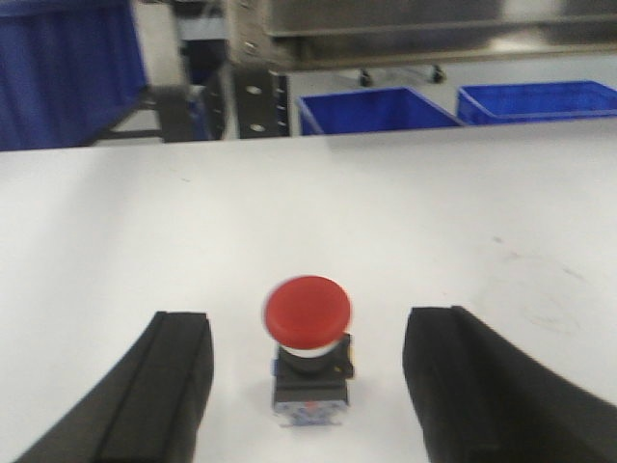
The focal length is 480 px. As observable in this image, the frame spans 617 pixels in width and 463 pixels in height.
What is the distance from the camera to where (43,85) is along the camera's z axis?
0.526 m

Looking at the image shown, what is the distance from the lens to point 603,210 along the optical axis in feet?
1.168

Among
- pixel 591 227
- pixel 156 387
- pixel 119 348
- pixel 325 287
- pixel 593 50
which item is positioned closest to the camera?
pixel 156 387

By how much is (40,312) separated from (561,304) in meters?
0.312

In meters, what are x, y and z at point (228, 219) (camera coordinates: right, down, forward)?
(-0.060, 0.001, 0.362)

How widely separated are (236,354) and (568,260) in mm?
222

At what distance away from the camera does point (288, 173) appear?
413 mm

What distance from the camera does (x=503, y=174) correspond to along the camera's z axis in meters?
0.401

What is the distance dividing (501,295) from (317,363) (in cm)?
14.6

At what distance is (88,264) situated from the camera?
32.4cm

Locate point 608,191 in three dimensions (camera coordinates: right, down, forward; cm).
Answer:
(23.5, -2.1, 37.5)

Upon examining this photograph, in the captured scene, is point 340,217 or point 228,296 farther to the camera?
point 340,217

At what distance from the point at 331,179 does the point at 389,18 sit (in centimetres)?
13.5

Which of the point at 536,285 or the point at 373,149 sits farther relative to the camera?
the point at 373,149

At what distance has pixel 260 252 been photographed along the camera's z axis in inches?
13.06

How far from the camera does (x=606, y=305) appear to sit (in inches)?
11.26

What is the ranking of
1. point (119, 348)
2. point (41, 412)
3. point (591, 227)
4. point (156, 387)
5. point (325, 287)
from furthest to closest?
point (591, 227) → point (119, 348) → point (41, 412) → point (325, 287) → point (156, 387)

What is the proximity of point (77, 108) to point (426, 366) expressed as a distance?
2.029 feet

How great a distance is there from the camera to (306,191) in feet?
1.279

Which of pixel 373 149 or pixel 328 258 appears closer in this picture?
pixel 328 258

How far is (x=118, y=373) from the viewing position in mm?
89

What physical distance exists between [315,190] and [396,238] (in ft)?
0.279

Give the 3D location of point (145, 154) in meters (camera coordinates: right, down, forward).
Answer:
(-0.152, -0.060, 0.449)
